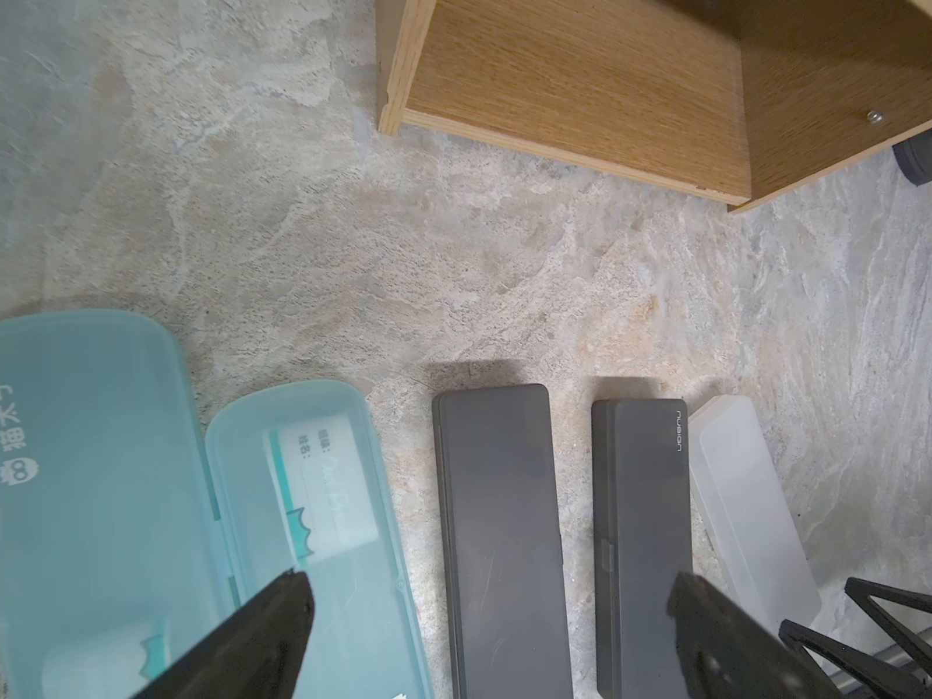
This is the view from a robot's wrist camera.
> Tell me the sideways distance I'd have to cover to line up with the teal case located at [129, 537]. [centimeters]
Left 15.1 cm
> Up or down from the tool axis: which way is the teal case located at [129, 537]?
Down
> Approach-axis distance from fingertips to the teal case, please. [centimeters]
5.2 cm
